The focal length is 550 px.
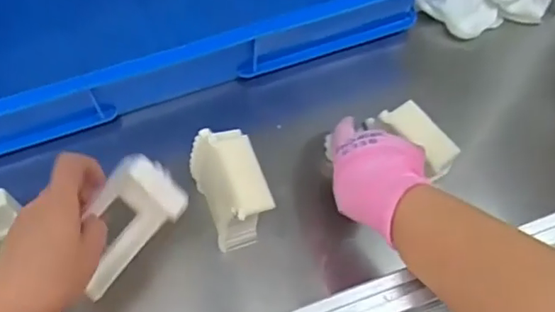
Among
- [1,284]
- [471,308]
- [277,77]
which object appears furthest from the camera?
[277,77]

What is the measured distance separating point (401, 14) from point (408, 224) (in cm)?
34.3

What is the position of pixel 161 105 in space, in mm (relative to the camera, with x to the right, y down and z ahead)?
(-137, -59, 644)

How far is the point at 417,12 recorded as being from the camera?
2.248 ft

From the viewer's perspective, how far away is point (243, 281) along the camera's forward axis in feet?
2.539

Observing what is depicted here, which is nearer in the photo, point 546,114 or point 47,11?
point 47,11

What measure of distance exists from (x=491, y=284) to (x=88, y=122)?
43.8cm

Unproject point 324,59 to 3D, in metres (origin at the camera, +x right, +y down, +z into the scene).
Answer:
(0.056, -0.118, 0.685)

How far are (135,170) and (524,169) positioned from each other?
69.3cm

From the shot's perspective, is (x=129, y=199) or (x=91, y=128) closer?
(x=129, y=199)

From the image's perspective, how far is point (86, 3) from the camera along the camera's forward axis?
0.710 meters

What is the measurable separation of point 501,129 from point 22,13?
0.707 m

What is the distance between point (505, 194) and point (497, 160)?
5.9 cm

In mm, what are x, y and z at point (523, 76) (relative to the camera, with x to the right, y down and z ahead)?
(343, -110, 814)

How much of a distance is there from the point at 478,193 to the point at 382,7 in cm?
42.9

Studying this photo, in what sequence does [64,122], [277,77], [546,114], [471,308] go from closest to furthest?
[471,308], [64,122], [277,77], [546,114]

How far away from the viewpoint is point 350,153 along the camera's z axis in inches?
19.20

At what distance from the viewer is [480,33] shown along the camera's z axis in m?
0.679

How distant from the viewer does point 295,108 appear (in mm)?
713

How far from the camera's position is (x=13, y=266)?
0.334 metres

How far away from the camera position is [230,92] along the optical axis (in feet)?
2.204

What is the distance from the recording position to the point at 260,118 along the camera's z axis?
70.5 centimetres

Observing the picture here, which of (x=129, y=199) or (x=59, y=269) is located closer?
(x=59, y=269)
